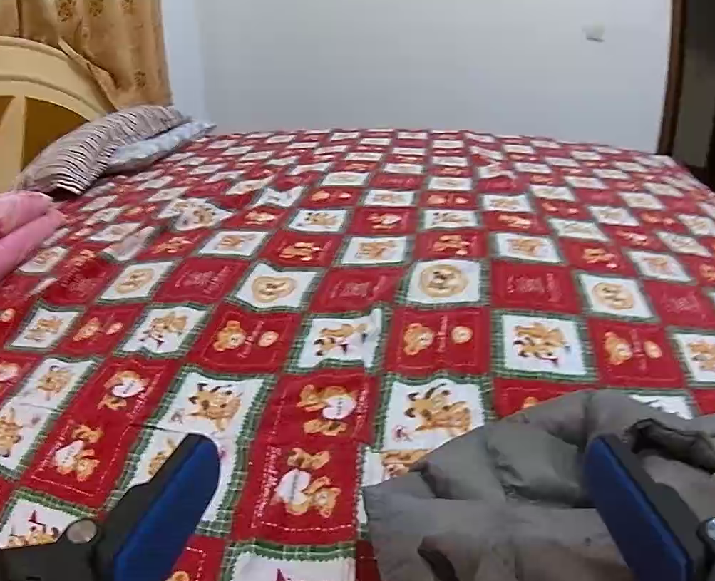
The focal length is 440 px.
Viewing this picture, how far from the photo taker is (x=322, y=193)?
0.734 m

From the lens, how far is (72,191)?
885 millimetres

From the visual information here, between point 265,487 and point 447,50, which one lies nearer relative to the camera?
point 265,487

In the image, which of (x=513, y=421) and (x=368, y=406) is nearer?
(x=513, y=421)

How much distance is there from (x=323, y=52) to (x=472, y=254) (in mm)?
1870

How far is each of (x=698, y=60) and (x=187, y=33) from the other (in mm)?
3954

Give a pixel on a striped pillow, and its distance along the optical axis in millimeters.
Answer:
(105, 148), 1027 millimeters

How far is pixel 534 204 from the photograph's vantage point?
0.676 m

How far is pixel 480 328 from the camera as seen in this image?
388mm

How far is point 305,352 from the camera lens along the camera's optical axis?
1.268ft

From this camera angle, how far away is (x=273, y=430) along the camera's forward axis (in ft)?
1.007

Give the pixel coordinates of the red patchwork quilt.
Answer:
[340,284]

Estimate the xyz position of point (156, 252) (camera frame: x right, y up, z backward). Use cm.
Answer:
(-28.1, 5.6, -56.5)

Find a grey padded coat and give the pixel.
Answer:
(567, 569)

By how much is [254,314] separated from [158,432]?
16.8 centimetres

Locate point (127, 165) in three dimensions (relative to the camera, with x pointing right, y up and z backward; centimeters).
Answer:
(-62.3, 33.9, -103.2)

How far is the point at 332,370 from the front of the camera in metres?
0.361

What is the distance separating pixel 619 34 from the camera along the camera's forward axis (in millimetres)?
1614

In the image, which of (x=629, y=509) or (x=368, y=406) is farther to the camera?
(x=368, y=406)

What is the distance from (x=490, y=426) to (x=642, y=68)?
7.588 ft
